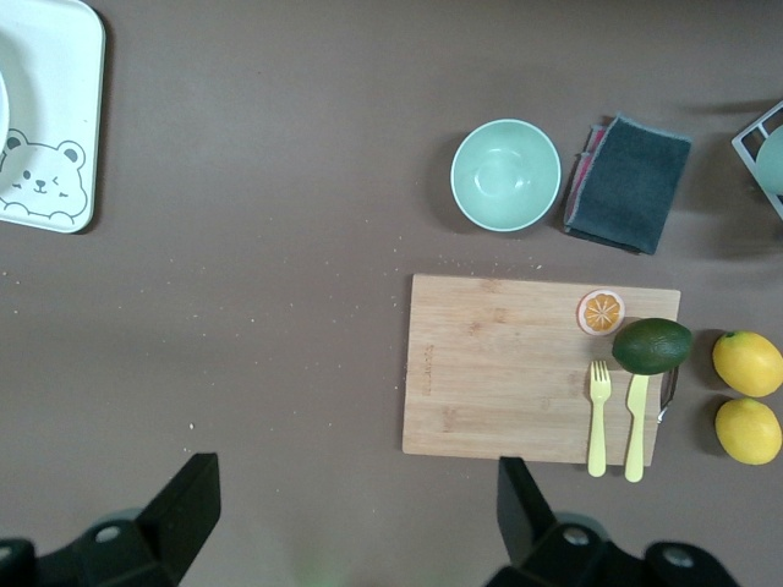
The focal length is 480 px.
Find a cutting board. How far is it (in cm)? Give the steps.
Pixel: (502, 354)
Edges: (536, 459), (546, 282)
Span in the image = sqrt((546 - 536)**2 + (459 - 282)**2) = 177 px
Real span ~ 23.4 cm
Distance = focal length * real span / span in the image = 480 * 23.4 / 177 = 63.5 cm
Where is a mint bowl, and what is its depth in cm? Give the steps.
Pixel: (507, 162)
Edges: (465, 215), (545, 136)
Span in the image = sqrt((545 - 465)**2 + (215 - 136)**2) = 112 px
Real span ~ 11.9 cm
Distance = focal length * real span / span in the image = 480 * 11.9 / 112 = 51.0 cm
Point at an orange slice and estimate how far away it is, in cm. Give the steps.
Pixel: (602, 308)
Edges: (578, 311), (624, 311)
Span in the image = 624 - 578 = 46 px
Real span ~ 5.7 cm
Distance = focal length * real span / span in the image = 480 * 5.7 / 46 = 59.5 cm
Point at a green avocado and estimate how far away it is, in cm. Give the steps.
Pixel: (649, 347)
Edges: (652, 318), (652, 374)
Span in the image = 374 - 318 = 56 px
Real span ~ 6.4 cm
Distance = focal length * real span / span in the image = 480 * 6.4 / 56 = 54.9 cm
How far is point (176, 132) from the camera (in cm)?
56.6
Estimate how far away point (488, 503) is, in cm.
64.4
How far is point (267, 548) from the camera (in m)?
0.667
